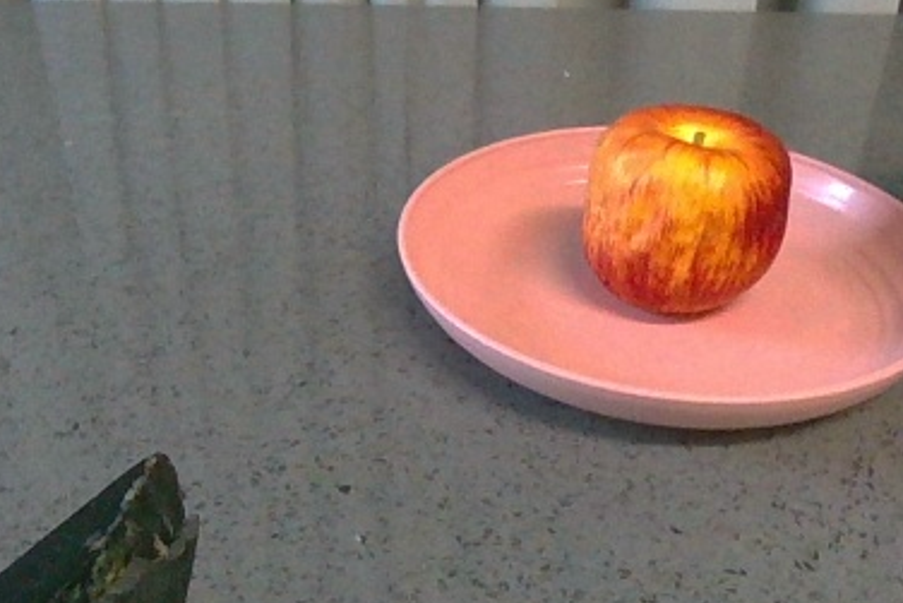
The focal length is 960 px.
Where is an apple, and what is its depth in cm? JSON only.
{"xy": [688, 193], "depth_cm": 29.7}
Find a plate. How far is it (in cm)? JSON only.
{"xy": [858, 299], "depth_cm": 34.3}
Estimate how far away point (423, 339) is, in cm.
32.8
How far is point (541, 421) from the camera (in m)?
0.290
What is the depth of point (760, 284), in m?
0.355
